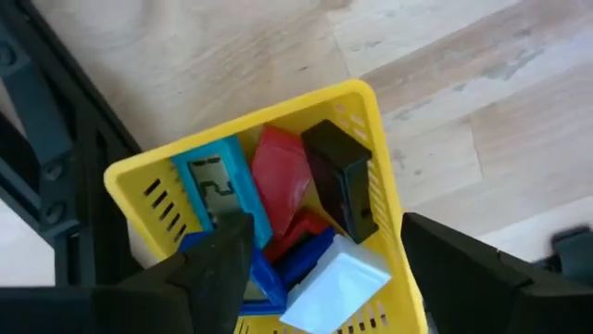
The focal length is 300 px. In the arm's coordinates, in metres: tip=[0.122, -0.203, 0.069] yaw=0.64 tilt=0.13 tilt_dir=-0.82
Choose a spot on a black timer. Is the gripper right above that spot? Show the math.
Black timer: at (338, 176)
Going straight down, the gripper lands at: (319, 174)
Offset right in the picture ≈ 0.008 m
Offset up in the picture ≈ 0.005 m
Picture right, in the arm's axes = (cos(yaw), sin(yaw)) = (cos(0.64), sin(0.64)) = (0.802, 0.597)
Picture up, in the arm's axes = (-sin(yaw), cos(yaw)) = (-0.597, 0.802)
Move = offset right × picture right + offset up × picture up = 0.008 × (0.802, 0.597) + 0.005 × (-0.597, 0.802) = (0.003, 0.009) m
Goal = tip + move = (0.122, -0.203) + (0.003, 0.009) = (0.125, -0.194) m
Distance to move = √(0.003² + 0.009²) = 0.009 m
Lined up (within 0.02 m)? 0.009 < 0.02, so yes
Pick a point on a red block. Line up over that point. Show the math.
Red block: at (278, 181)
Going straight down, the gripper lands at: (319, 174)
Offset right in the picture ≈ -0.020 m
Offset up in the picture ≈ -0.011 m
Picture right, in the arm's axes = (cos(yaw), sin(yaw)) = (cos(0.64), sin(0.64)) = (0.802, 0.597)
Picture up, in the arm's axes = (-sin(yaw), cos(yaw)) = (-0.597, 0.802)
Move = offset right × picture right + offset up × picture up = -0.020 × (0.802, 0.597) + (-0.011) × (-0.597, 0.802) = (-0.009, -0.021) m
Goal = tip + move = (0.122, -0.203) + (-0.009, -0.021) = (0.113, -0.224) m
Distance to move = √((-0.009)² + (-0.021)²) = 0.023 m
Already lined up (within 0.02 m)? 0.023 ≥ 0.02, so no
